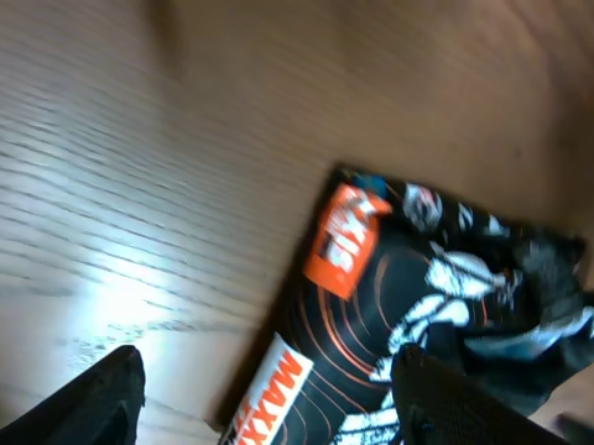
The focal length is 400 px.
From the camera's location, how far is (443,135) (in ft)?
0.698

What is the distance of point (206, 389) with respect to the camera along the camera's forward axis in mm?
233

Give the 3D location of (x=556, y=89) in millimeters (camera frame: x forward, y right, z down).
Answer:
(224, 138, -71)

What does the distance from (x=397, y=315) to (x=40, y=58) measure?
0.181m

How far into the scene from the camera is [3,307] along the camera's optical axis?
173 millimetres

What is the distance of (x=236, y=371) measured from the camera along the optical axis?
0.235 m

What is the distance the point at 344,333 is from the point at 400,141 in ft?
0.322

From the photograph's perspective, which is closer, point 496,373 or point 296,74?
point 296,74

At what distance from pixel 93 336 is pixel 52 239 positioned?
0.187 ft

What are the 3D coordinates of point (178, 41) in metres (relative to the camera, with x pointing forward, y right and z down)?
(0.154, -0.046, -0.071)

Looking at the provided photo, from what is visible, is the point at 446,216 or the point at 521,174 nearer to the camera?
the point at 446,216

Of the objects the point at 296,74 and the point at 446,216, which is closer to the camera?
the point at 296,74

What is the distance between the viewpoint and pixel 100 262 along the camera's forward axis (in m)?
0.180

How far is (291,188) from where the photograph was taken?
19.7cm

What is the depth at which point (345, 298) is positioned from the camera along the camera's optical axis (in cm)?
18.5

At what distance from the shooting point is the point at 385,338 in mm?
190

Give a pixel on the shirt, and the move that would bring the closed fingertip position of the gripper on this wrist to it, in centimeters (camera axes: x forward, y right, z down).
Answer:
[390,284], offset (8.8, 4.9, -0.6)

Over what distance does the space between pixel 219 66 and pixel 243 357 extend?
0.521 feet
